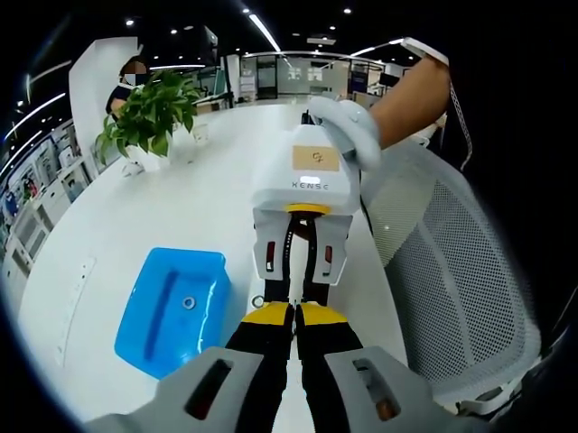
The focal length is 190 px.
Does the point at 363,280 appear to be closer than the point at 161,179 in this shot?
Yes

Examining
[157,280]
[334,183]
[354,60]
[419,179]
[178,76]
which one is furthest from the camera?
[354,60]

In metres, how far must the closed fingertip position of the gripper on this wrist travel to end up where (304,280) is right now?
0.049

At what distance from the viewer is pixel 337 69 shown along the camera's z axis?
14.887ft

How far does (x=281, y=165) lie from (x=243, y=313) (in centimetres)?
19.3

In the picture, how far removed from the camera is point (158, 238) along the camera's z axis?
300 mm

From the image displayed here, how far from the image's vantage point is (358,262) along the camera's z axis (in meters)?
0.269

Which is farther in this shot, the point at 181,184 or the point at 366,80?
the point at 366,80

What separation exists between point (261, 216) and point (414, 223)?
0.264 metres

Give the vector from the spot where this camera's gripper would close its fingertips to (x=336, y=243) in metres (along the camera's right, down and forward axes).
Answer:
(0.033, -0.036, 0.045)

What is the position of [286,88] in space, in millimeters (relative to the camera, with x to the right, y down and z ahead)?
(-223, -4254, 5290)

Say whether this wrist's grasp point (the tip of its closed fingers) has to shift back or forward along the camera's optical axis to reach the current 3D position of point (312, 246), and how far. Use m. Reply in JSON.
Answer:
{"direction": "forward", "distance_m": 0.048}

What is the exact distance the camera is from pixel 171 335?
0.561 feet

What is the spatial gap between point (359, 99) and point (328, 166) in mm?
5362

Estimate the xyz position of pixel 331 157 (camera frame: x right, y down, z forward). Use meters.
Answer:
(0.021, -0.033, 0.100)

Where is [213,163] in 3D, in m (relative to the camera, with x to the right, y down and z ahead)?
(-0.245, -0.164, 0.534)

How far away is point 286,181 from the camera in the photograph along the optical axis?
0.099 meters

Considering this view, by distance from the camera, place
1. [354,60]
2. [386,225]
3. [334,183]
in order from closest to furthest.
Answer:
[334,183] → [386,225] → [354,60]

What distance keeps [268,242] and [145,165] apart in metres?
0.652

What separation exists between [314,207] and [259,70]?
22.798 feet

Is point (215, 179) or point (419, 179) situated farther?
point (215, 179)

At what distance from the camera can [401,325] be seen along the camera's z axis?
0.217 m

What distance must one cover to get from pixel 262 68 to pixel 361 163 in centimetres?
691.7

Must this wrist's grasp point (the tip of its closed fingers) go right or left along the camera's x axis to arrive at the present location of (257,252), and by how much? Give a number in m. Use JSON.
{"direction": "left", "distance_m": 0.035}

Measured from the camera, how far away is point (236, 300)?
0.224m

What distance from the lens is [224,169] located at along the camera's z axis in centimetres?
50.1

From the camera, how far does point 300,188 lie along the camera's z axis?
98mm
